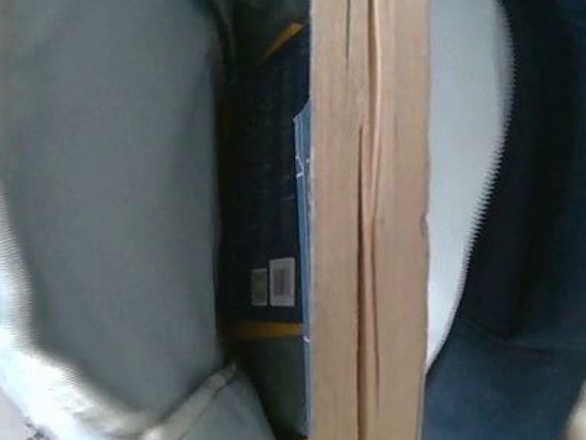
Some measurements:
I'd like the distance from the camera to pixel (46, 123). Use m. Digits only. 0.189
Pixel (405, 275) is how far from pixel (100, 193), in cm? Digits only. 17.1
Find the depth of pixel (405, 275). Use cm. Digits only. 5.2
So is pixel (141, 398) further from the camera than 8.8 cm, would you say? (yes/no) Yes.
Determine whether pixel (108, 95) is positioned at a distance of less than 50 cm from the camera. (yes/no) Yes.
